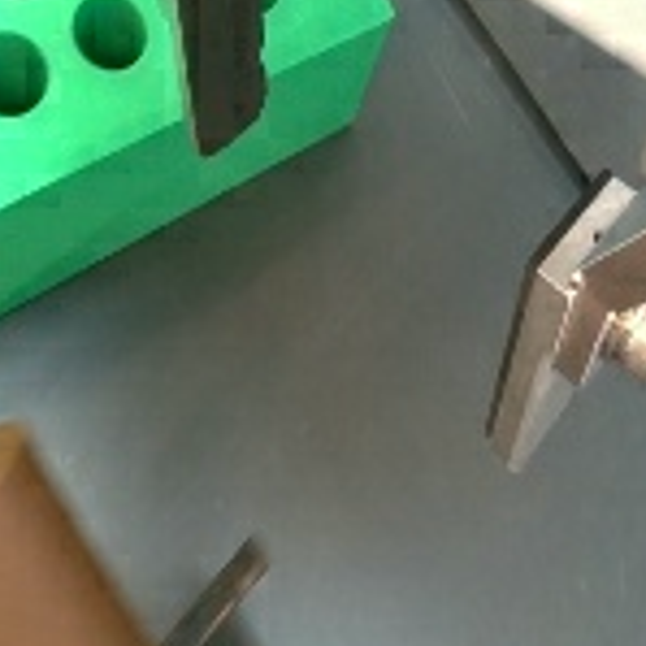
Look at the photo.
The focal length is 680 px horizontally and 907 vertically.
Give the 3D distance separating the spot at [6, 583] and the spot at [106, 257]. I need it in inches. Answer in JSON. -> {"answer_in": 5.7}
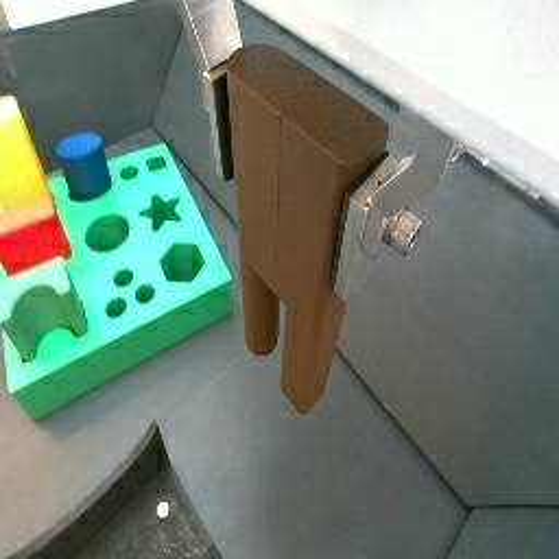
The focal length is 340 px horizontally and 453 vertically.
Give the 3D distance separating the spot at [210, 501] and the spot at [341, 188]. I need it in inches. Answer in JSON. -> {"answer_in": 11.6}
